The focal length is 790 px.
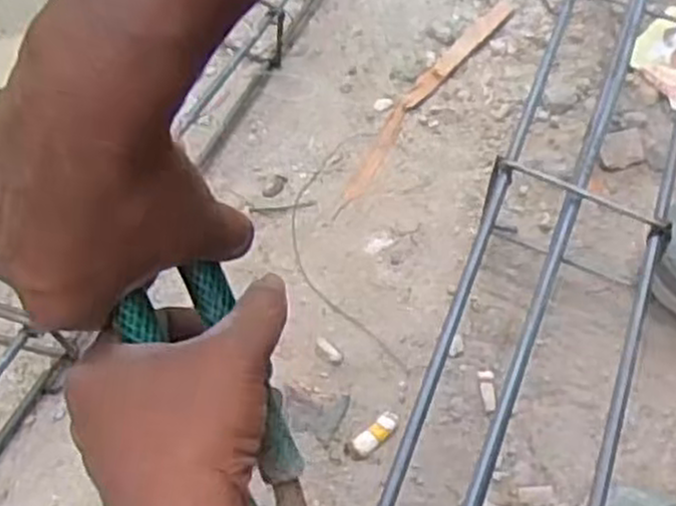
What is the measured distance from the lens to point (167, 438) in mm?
291

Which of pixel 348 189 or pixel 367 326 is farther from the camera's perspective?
pixel 348 189

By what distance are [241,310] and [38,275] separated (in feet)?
0.273

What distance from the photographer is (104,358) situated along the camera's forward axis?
1.050 feet

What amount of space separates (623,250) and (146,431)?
0.403 meters

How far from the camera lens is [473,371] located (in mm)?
524

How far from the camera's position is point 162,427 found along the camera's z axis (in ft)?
0.964

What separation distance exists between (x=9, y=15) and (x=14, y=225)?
464 millimetres

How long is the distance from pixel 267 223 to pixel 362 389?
0.484ft

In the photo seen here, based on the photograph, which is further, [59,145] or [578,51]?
[578,51]

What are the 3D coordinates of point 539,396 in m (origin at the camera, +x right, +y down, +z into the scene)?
(0.132, 0.094, 0.517)

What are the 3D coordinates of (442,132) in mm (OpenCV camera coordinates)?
(86, -98, 639)

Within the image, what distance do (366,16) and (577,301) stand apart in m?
0.328

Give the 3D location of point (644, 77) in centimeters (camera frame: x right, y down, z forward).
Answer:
(25.8, -14.8, 65.4)

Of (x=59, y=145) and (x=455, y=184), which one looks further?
(x=455, y=184)

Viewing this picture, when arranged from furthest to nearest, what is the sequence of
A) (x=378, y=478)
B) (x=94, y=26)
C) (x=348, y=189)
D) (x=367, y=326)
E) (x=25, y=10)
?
1. (x=25, y=10)
2. (x=348, y=189)
3. (x=367, y=326)
4. (x=378, y=478)
5. (x=94, y=26)

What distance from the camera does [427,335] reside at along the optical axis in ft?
1.773

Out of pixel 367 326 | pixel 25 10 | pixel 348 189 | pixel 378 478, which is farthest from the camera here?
pixel 25 10

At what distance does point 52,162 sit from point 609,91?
0.412 meters

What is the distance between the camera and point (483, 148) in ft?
2.069

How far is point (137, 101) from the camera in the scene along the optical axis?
0.250 metres

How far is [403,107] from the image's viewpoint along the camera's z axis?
65.2cm

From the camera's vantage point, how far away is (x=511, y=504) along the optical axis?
47.9cm
